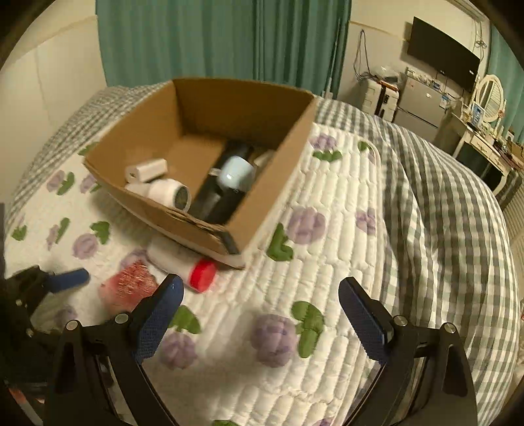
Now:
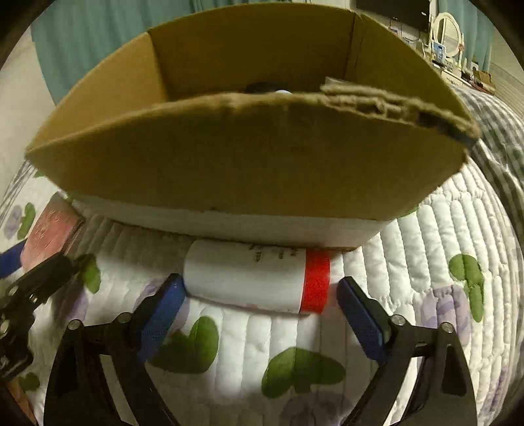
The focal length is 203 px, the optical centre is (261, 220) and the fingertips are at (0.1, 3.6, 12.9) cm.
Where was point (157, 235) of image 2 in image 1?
[145, 225]
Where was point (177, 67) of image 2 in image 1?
[191, 109]
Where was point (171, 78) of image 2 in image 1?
[186, 117]
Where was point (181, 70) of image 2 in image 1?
[192, 113]
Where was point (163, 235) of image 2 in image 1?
[148, 227]
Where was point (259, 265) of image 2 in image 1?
[178, 256]
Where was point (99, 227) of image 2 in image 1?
[116, 209]
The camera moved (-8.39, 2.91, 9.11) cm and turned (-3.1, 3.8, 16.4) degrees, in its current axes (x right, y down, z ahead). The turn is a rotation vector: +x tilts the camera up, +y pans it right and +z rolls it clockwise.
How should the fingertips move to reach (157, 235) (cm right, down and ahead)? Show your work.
In image 1: (145, 225)
Lens distortion: too large to triangulate
Depth ~ 13.6 cm
Right of the camera ~ -7.8 cm
Down from the camera ~ 1.1 cm
Offset = (right, down, depth) - fingertips = (-7.8, 1.1, 13.6) - (0.1, 3.6, 12.9) = (-7.9, -2.5, 0.7) cm
Between the fingers? no
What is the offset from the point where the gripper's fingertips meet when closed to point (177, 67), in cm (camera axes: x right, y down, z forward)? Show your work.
In image 1: (191, 109)
Lens distortion: too large to triangulate
Depth ~ 17.3 cm
Right of the camera ~ -10.0 cm
Down from the camera ~ -18.1 cm
Offset = (right, down, depth) - fingertips = (-10.0, -18.1, 17.3) - (0.1, 3.6, 12.9) = (-10.1, -21.7, 4.4) cm
Between the fingers? no
